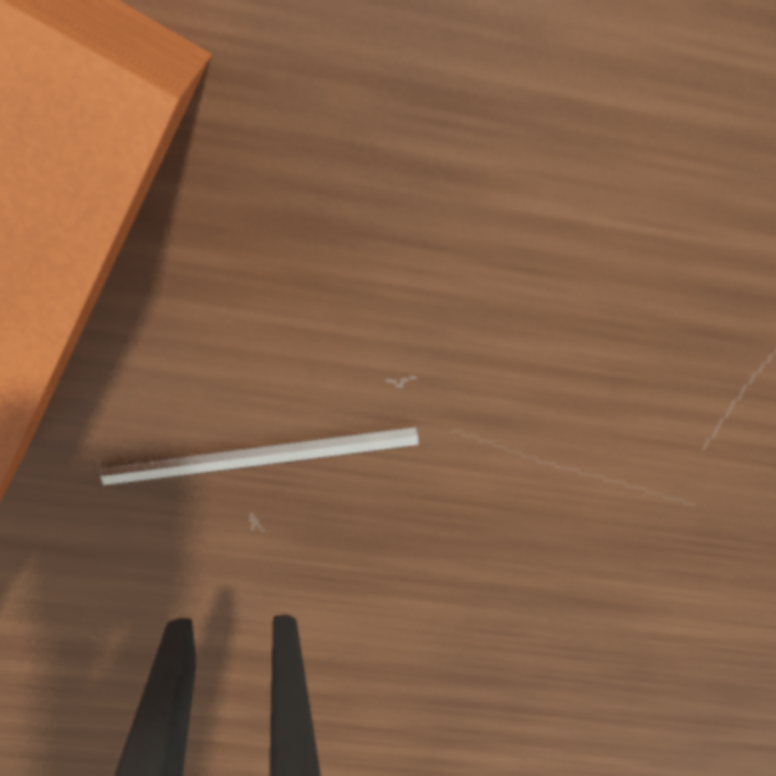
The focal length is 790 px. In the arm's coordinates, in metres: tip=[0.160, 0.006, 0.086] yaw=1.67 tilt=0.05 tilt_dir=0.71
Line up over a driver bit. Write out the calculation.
Driver bit: pixel (259, 456)
Where the gripper would land: (241, 439)
Offset right in the picture ≈ 0.004 m
Offset up in the picture ≈ -0.002 m
Picture right, in the arm's axes = (cos(yaw), sin(yaw)) = (cos(1.67), sin(1.67)) = (-0.099, 0.995)
Picture up, in the arm's axes = (-sin(yaw), cos(yaw)) = (-0.995, -0.099)
Move = offset right * picture right + offset up * picture up = 0.004 * (-0.099, 0.995) + (-0.002) * (-0.995, -0.099) = (0.002, 0.004) m
Goal = tip + move = (0.160, 0.006) + (0.002, 0.004) = (0.162, 0.010) m
Length of the move = sqrt(0.002^2 + 0.004^2) = 0.004 m
Lined up already (within 0.02 m)? 0.004 < 0.02, so yes
